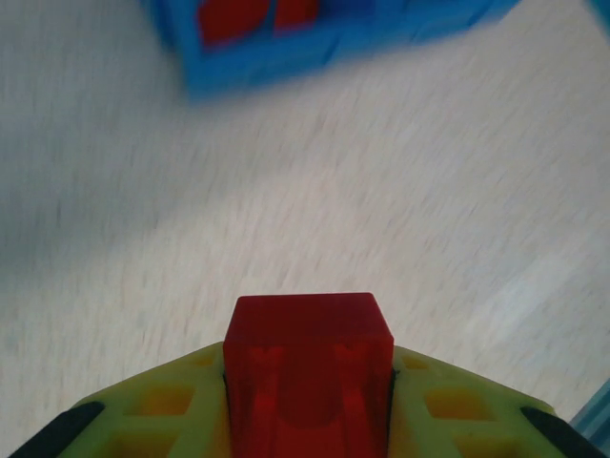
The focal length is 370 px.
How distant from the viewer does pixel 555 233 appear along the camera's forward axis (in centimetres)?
34.9

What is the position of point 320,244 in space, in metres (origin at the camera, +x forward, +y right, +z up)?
(0.286, 0.012, -0.012)

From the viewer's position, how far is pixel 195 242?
0.261 m

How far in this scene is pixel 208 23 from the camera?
0.889 ft

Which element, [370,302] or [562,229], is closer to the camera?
[370,302]

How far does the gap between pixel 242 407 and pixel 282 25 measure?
0.981 feet

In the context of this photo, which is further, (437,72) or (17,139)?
(437,72)

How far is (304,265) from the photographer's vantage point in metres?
0.279

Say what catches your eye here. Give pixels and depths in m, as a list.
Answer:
- bin [286, 59]: 0.254 m
- red brick [307, 353]: 0.069 m

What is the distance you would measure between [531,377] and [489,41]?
1.068ft

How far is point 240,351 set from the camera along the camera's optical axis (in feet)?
0.224

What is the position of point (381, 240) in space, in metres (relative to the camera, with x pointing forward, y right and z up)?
(0.300, 0.062, -0.010)

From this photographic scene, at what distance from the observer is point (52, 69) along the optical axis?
0.851 feet

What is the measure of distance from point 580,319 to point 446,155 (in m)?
0.195

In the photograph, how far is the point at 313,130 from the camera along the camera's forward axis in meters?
0.304

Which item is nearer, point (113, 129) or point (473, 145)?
point (113, 129)

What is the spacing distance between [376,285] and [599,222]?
0.256 m

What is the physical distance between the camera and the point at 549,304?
0.331m
